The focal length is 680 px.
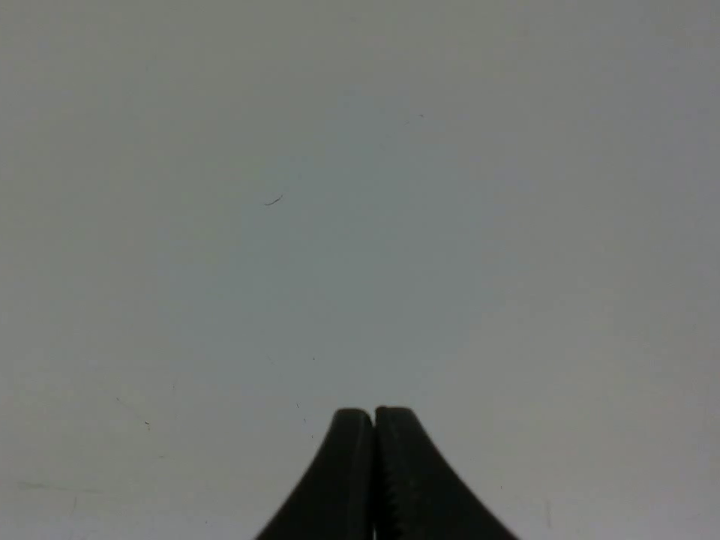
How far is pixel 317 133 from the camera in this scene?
0.76m

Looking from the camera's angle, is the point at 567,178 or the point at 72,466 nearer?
the point at 567,178

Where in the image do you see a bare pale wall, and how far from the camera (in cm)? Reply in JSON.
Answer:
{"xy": [308, 226], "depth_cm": 77.5}

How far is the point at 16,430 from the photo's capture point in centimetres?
86.2

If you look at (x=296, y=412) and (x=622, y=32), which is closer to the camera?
(x=622, y=32)

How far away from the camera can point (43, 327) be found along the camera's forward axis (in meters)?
0.83

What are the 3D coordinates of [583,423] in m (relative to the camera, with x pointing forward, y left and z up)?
(0.779, -0.255, -0.175)

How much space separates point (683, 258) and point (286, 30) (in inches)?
19.40

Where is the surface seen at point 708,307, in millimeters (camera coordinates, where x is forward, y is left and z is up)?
(742, -376, -41)

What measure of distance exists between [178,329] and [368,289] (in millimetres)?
237

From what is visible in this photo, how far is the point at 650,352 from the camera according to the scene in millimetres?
757

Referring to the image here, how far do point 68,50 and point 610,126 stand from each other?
1.966 ft

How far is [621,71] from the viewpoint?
71.7cm

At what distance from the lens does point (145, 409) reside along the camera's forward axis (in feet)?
2.76

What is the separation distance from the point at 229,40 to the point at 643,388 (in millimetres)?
598

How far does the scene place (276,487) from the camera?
0.84 metres

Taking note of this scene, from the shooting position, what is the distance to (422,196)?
757 millimetres
